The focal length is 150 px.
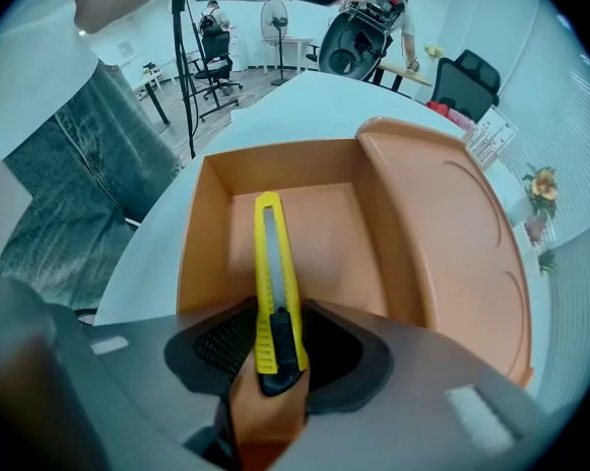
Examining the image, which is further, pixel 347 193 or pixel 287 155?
pixel 347 193

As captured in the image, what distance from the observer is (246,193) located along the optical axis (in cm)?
15.2

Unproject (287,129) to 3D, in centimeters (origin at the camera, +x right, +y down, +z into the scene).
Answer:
(-0.9, -16.0, 20.2)

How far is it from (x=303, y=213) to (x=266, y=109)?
0.768ft

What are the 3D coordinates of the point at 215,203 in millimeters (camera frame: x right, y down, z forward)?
(-69, -28, 122)

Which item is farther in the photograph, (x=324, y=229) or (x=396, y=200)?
(x=324, y=229)

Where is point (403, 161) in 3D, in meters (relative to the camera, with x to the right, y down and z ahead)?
(0.079, -0.051, 0.092)

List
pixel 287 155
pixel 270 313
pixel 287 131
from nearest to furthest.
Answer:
pixel 270 313, pixel 287 155, pixel 287 131

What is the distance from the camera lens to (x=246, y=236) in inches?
5.40

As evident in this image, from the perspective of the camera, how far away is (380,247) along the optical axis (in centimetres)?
11.7

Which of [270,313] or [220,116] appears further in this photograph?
[220,116]

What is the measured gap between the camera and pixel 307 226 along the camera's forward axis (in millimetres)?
139

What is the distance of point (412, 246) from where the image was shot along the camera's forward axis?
75 millimetres

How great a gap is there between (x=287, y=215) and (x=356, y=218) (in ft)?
0.215

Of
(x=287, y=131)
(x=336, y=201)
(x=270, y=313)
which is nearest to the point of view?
(x=270, y=313)

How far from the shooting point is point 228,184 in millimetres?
138

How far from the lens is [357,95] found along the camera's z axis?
0.906 ft

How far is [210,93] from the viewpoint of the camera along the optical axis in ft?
5.460

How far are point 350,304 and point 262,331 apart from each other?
2.76 inches

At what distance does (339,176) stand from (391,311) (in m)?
0.130

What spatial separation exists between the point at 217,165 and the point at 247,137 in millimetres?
110

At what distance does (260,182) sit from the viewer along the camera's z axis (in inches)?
5.63

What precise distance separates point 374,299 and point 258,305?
0.092 m
